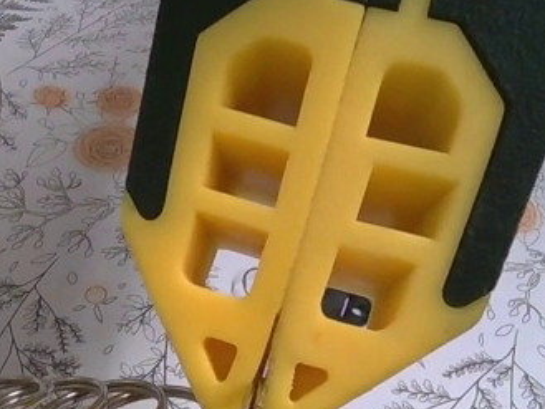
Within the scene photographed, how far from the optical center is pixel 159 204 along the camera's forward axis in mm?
90

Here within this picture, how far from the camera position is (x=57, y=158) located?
0.32 meters

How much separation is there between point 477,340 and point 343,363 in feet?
0.69

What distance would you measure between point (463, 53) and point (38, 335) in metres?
0.21

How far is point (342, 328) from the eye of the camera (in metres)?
0.09

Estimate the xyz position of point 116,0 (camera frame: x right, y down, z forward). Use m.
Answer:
(-0.108, -0.140, 0.445)

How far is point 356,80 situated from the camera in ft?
0.28

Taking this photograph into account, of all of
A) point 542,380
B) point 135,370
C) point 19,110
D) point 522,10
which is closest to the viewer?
point 522,10

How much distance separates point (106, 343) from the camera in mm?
249

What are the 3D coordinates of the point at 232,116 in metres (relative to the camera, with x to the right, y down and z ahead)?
(-0.005, -0.012, 0.087)

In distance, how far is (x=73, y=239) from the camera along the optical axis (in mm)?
285

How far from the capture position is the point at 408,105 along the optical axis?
0.09 meters

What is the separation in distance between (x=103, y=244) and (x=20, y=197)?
50 millimetres

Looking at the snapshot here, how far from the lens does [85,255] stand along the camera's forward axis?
0.916 ft

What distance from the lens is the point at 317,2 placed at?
8.6cm

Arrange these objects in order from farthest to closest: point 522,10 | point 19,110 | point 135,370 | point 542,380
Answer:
point 19,110 > point 542,380 > point 135,370 > point 522,10

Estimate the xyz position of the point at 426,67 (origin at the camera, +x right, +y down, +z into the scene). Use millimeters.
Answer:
(19, -17, 85)

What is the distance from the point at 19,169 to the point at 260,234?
0.26 metres

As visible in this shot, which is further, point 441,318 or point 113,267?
point 113,267

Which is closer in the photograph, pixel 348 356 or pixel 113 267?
pixel 348 356

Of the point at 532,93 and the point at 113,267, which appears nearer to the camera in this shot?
the point at 532,93

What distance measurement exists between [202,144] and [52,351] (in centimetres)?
18.4

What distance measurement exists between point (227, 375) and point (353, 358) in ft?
0.06
